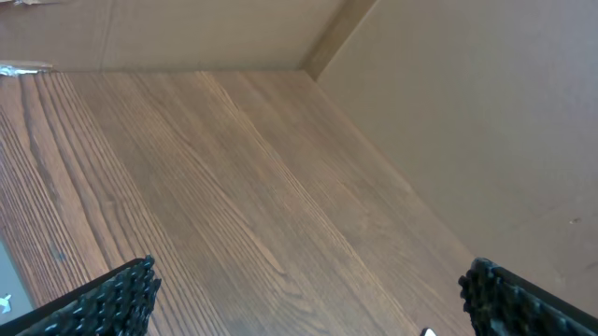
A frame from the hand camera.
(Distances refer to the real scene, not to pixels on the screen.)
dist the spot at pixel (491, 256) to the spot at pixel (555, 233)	15.0 centimeters
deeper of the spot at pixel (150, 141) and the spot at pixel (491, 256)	The spot at pixel (491, 256)
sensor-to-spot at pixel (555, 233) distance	69.8 centimeters
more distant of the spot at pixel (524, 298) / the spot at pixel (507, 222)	The spot at pixel (507, 222)
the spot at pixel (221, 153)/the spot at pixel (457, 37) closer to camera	The spot at pixel (221, 153)
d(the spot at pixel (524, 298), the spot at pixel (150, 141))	51.3 centimeters
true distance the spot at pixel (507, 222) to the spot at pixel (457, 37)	47.2 centimeters
